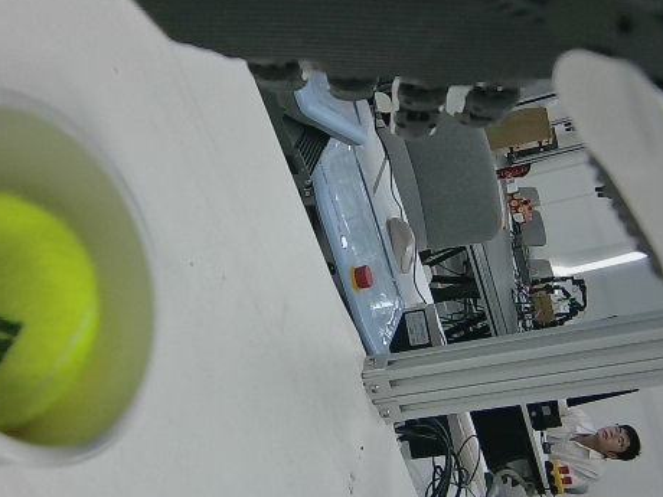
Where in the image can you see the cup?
(141, 330)

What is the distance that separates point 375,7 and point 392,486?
26.17 inches

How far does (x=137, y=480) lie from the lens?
0.323 meters

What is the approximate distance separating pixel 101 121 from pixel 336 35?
29.5 centimetres

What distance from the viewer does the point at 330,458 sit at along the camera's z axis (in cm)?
54.9

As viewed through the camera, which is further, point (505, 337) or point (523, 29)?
point (505, 337)

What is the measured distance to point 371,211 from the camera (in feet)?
3.259

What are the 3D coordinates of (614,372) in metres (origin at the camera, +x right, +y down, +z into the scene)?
(0.250, 0.110, 0.582)

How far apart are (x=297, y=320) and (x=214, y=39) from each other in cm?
45.7

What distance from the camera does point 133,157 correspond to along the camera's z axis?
375 mm

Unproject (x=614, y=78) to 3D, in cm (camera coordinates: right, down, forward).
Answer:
(3.4, -2.0, 7.9)

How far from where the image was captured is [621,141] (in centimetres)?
8.3

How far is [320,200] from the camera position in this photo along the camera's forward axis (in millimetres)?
805

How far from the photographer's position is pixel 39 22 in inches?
12.77

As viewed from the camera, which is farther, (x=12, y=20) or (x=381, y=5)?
(x=12, y=20)

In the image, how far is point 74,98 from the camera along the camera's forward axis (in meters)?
0.337

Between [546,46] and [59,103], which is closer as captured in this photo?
[546,46]

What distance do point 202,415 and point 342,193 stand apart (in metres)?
0.530
